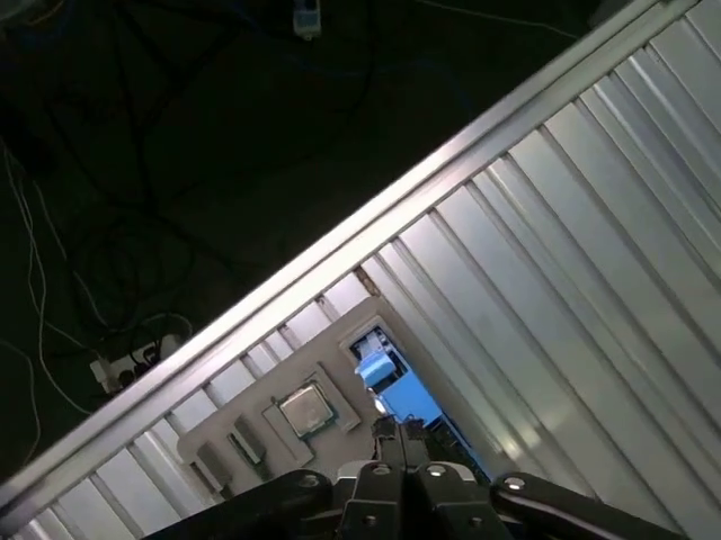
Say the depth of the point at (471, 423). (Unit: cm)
Looks like 37.2 centimeters.

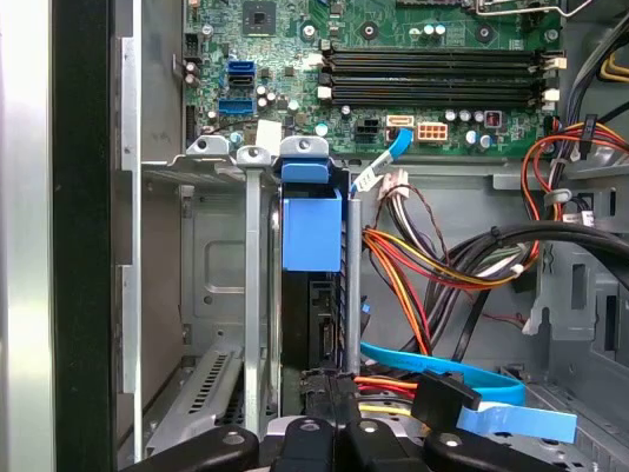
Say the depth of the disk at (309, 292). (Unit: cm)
Looks like 17.4 centimeters.

